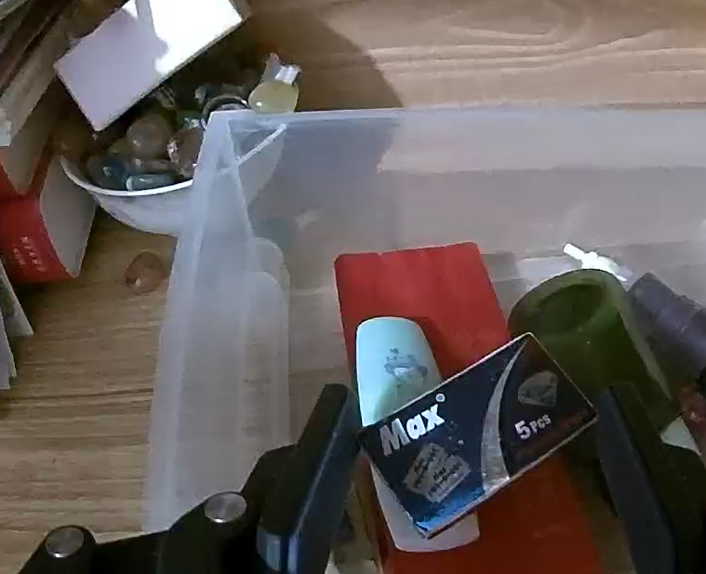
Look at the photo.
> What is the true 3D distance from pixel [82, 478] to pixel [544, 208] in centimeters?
20.7
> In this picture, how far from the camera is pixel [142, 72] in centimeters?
19.6
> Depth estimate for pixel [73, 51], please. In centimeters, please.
18.6
